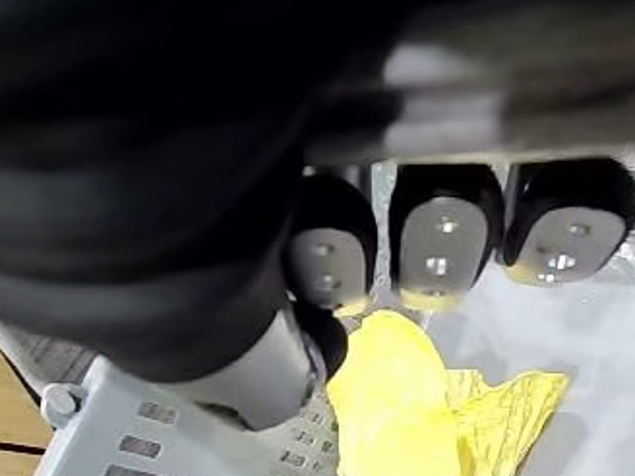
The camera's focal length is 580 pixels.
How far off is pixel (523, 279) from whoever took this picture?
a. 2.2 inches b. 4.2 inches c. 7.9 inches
b
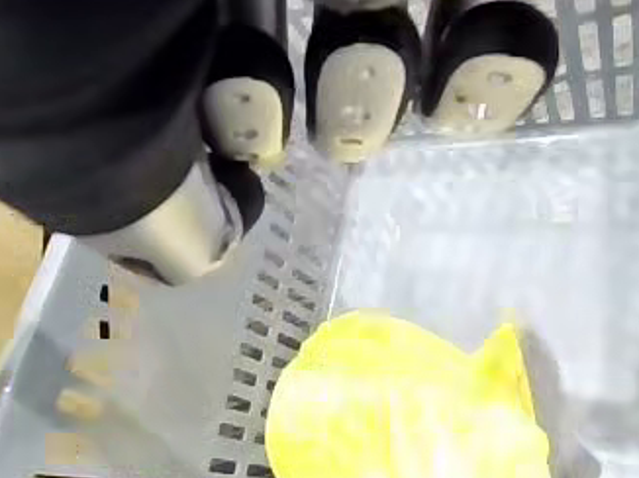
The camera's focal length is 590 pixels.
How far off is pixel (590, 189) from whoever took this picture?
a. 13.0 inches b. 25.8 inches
a
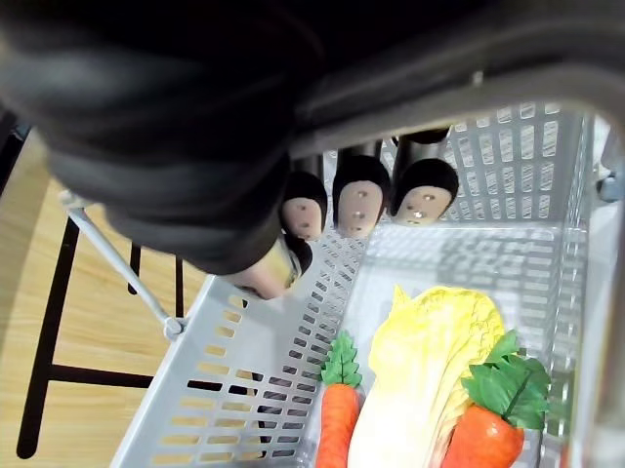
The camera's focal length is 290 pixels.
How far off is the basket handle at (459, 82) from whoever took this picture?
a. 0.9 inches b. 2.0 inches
b
